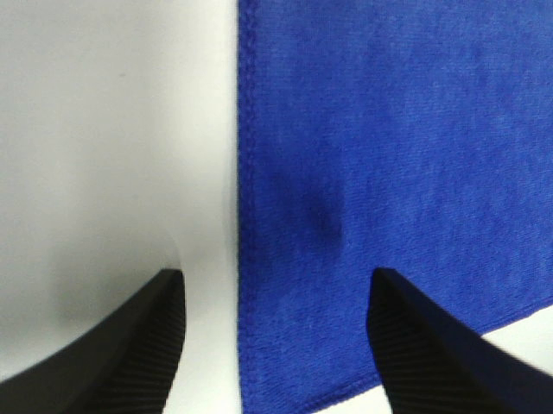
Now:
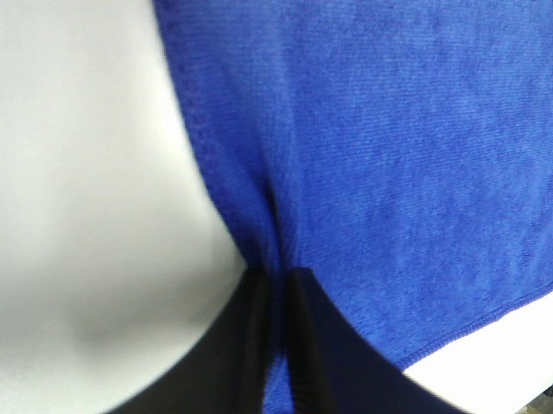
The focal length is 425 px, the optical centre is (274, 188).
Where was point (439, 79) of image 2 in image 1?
[479, 101]
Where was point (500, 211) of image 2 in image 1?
[532, 216]
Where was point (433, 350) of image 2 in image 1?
hidden
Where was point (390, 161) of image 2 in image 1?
[436, 171]
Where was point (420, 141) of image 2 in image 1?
[462, 154]
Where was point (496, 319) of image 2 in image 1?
[526, 315]
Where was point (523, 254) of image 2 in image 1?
[551, 257]
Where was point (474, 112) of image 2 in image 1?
[509, 128]
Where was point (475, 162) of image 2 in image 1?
[509, 172]
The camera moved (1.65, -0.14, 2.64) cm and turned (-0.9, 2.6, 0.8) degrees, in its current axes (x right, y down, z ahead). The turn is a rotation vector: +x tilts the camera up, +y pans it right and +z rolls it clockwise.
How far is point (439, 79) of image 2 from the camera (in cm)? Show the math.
Same point in image 1: (479, 101)
Lens distortion: small
Without the rotation = (479, 101) rotated by (0.9, -2.6, -0.8) degrees = (455, 93)
Disparity in x = 455 - 439 = 16 px
Pixels from centre = 455 - 274 = 181 px
Depth = (focal length * move right - pixels from centre * move ahead) / disparity = (425 * 1.65 - 181 * 2.64) / 16 = (701.25 - 477.84) / 16 = 223.41 / 16 = 14.0 cm
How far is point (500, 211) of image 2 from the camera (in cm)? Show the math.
Same point in image 1: (532, 216)
Lens distortion: small
Without the rotation = (532, 216) rotated by (0.9, -2.6, -0.8) degrees = (506, 205)
Disparity in x = 506 - 500 = 6 px, too small to triangulate
Depth by eye ≈ 18.6 cm
